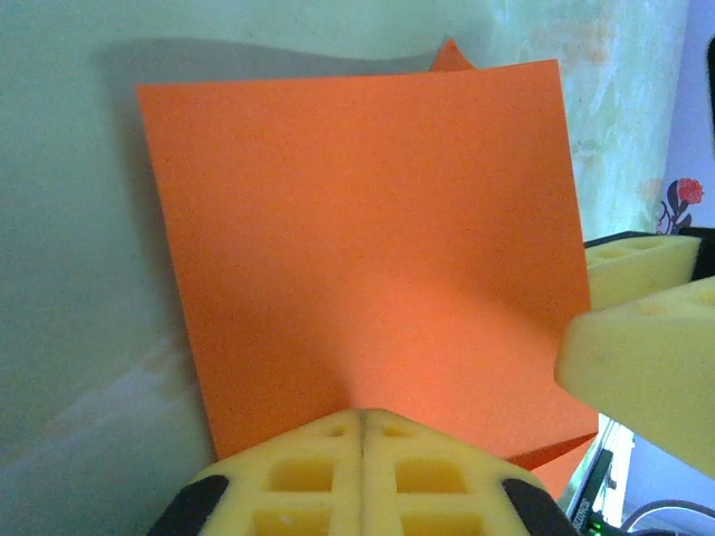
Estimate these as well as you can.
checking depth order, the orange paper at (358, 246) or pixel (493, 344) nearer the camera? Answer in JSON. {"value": "orange paper at (358, 246)"}
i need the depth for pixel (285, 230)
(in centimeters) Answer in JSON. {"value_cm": 7.1}
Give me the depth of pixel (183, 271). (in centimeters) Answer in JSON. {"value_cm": 6.1}
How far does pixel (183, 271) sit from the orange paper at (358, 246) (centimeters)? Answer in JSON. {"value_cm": 3.2}
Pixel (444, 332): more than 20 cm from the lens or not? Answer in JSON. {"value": false}
